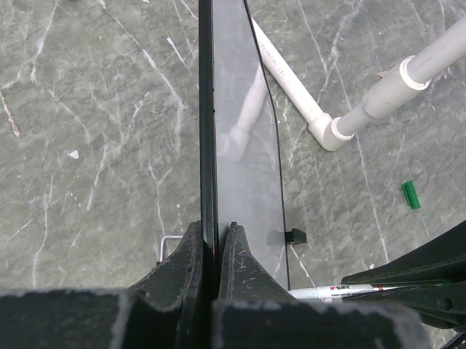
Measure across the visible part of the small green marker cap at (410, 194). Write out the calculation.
Actual span: about 4.1 cm
Edge pixels: (405, 181), (416, 209)
Span in the image = sqrt((416 - 405)^2 + (209 - 181)^2) = 30 px
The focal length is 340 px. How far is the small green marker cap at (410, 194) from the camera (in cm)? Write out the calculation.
Distance = focal length * actual span / span in the image = 340 * 4.1 / 30 = 46.5 cm
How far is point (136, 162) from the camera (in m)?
0.416
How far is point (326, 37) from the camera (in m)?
0.538
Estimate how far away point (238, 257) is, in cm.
10.1
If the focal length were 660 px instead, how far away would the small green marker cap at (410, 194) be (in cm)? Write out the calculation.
Distance = focal length * actual span / span in the image = 660 * 4.1 / 30 = 90.2 cm
